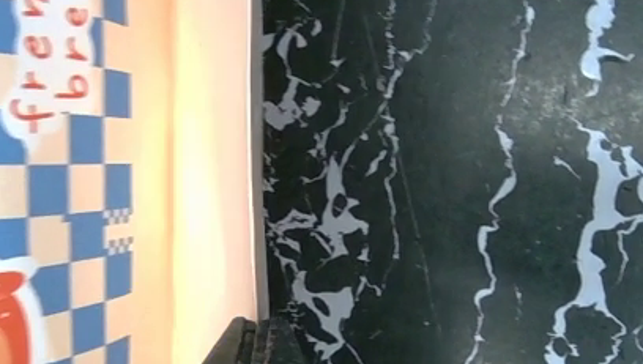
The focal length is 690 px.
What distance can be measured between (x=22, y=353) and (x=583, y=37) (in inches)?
8.10

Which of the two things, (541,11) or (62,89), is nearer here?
(62,89)

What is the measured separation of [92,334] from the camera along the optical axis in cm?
17.6

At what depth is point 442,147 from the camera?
26.4 centimetres

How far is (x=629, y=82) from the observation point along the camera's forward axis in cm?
24.1

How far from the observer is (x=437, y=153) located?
265 millimetres

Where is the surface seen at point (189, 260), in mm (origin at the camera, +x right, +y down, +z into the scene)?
(-39, 24, 201)

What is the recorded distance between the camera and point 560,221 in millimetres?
250

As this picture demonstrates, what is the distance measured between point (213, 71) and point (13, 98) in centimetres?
6.1

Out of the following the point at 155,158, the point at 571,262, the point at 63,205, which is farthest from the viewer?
the point at 571,262

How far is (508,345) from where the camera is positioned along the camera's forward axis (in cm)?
25.7

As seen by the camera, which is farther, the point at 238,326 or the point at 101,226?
the point at 101,226

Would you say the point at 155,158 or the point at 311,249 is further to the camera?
the point at 311,249

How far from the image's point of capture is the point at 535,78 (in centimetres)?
25.2

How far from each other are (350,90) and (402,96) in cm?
2.1

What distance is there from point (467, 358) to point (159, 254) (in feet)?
0.430

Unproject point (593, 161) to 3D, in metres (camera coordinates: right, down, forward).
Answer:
(0.095, -0.007, 0.245)

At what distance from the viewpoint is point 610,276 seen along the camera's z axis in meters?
0.244

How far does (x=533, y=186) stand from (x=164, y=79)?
0.136m

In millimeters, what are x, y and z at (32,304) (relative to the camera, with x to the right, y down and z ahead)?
(-71, 30, 162)

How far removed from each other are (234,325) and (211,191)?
0.236 feet

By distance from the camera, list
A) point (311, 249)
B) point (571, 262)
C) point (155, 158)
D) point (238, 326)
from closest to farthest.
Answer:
point (238, 326) < point (155, 158) < point (571, 262) < point (311, 249)

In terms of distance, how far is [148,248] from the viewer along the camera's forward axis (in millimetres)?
196
